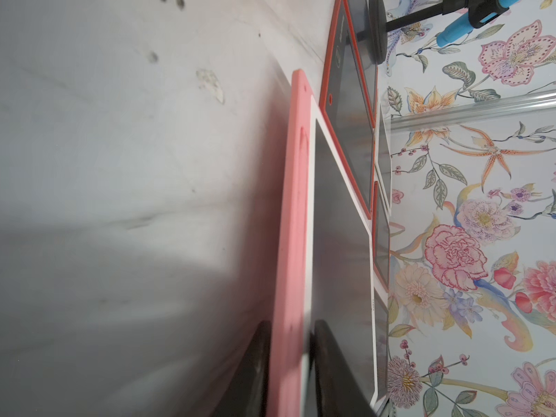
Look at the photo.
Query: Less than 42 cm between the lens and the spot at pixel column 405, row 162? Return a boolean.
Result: false
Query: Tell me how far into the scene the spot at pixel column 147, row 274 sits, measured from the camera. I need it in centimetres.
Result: It's about 6.5 cm away.
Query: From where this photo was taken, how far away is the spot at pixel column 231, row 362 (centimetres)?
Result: 9.2 cm or so.
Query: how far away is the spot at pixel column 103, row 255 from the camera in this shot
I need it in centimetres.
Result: 5.7 cm from the camera.
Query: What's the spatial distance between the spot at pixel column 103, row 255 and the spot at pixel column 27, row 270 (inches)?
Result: Roughly 0.5 in.
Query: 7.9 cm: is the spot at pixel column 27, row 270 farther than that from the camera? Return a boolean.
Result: false
